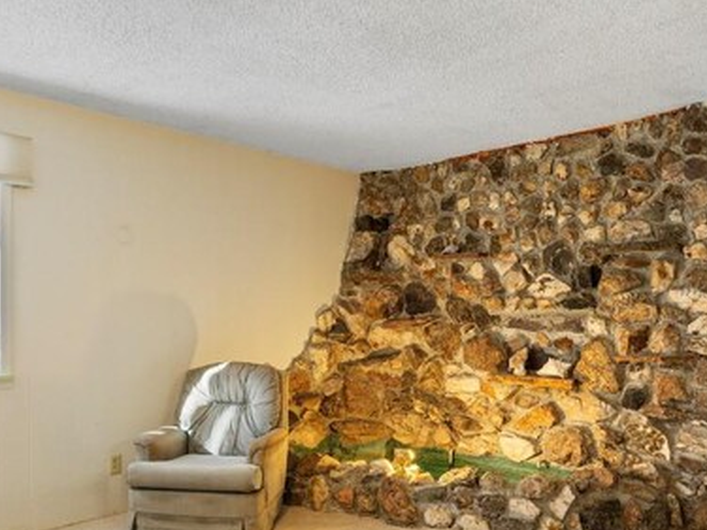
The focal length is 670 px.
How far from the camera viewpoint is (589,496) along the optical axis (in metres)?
3.29

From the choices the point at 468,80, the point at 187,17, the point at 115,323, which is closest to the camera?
the point at 187,17

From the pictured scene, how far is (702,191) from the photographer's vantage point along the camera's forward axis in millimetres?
3519

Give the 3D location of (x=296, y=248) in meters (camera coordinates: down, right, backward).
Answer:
(-0.12, -0.41, -4.76)

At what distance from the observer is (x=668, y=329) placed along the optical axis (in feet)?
11.7

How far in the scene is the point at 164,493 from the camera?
3.16 meters

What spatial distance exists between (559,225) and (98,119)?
106 inches

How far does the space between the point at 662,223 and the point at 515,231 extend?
0.88 meters

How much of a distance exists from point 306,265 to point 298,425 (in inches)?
45.1

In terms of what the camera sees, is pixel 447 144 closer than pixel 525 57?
No

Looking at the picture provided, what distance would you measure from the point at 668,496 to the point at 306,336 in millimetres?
2533

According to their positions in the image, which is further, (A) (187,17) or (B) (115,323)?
(B) (115,323)

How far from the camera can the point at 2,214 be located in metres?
3.29

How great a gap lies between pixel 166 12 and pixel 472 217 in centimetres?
259

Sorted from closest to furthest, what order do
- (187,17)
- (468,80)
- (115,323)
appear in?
(187,17), (468,80), (115,323)

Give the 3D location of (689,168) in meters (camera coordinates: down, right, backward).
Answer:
(-0.50, 1.75, -3.56)

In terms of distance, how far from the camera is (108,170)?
371 cm

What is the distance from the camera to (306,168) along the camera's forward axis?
4.84 metres

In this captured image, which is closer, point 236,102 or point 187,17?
point 187,17

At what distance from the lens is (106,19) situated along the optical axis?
2483 mm

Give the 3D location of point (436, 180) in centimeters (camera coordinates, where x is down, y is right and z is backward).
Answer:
(-59, 58, -474)

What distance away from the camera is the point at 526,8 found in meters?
2.40

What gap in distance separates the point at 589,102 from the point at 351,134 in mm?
1344
